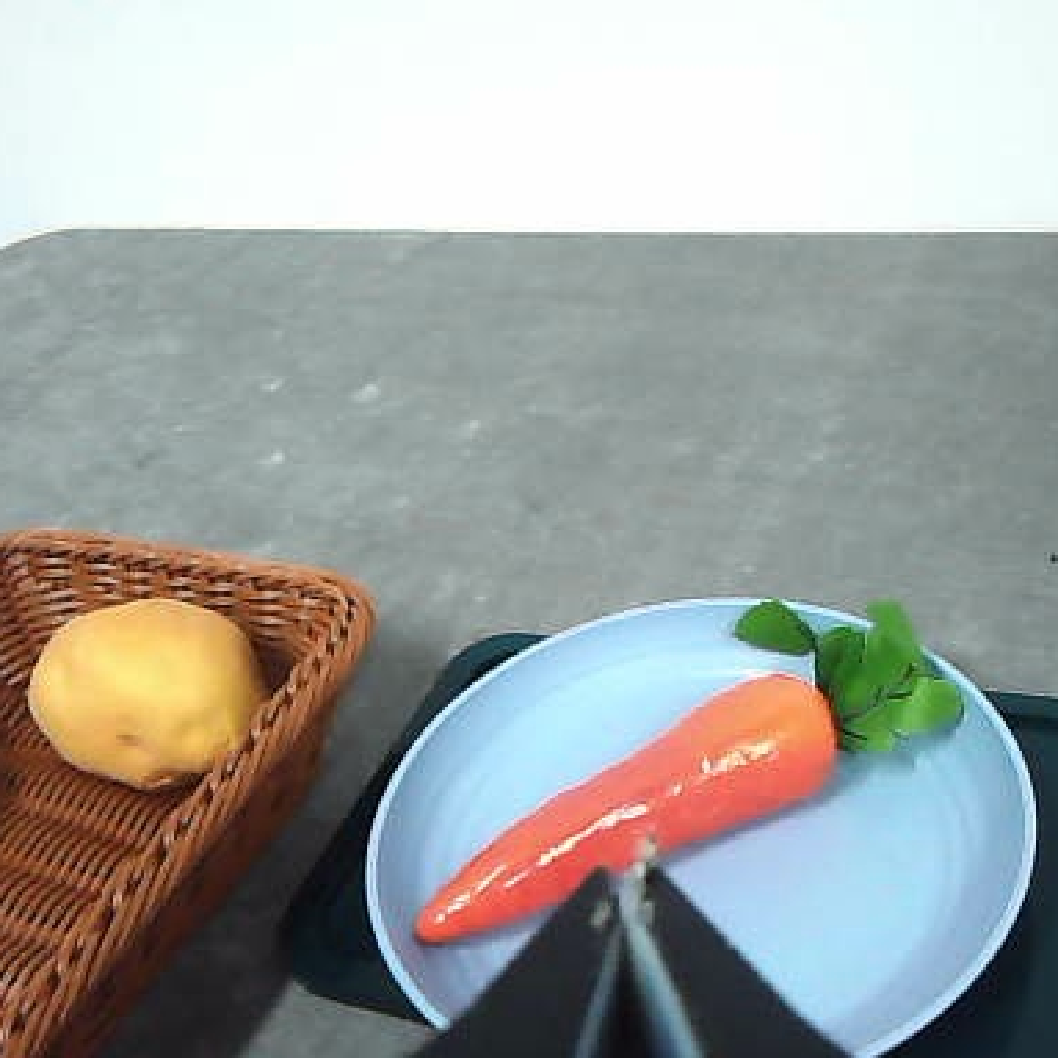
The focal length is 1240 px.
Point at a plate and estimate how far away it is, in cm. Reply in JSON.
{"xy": [868, 899], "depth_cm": 36.4}
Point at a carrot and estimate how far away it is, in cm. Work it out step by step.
Location: (752, 752)
Edges: (460, 871), (832, 715)
Span in the image = sqrt((832 - 460)**2 + (871 - 715)**2) = 403 px
Actual span ~ 12.0 cm
Distance = focal length * actual span / span in the image = 1240 * 12.0 / 403 = 36.9 cm
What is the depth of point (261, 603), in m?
0.44
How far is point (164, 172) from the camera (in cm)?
86.4
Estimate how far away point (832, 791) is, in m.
0.40
